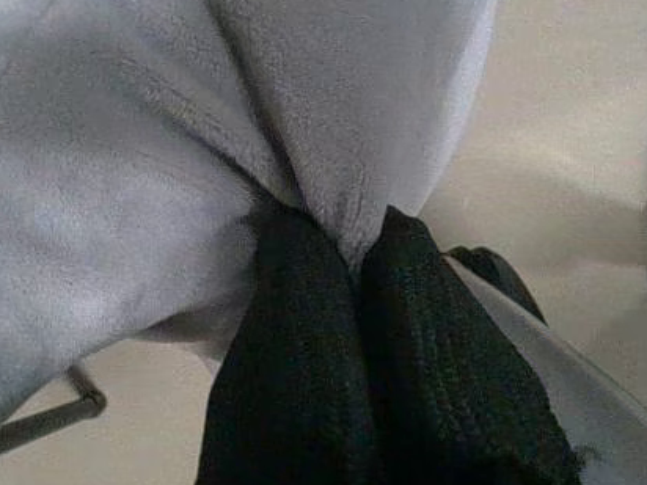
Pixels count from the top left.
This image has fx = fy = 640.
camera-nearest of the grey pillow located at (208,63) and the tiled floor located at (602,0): The grey pillow.
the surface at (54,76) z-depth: 8.5 centimeters.
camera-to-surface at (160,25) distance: 8.5 centimeters.
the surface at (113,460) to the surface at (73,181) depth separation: 55.4 centimeters.
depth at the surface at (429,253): 7.9 centimeters.
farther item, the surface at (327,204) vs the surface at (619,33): The surface at (619,33).
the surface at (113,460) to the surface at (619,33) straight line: 62.9 centimeters.
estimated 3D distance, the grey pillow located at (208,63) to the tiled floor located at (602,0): 59.9 centimeters.
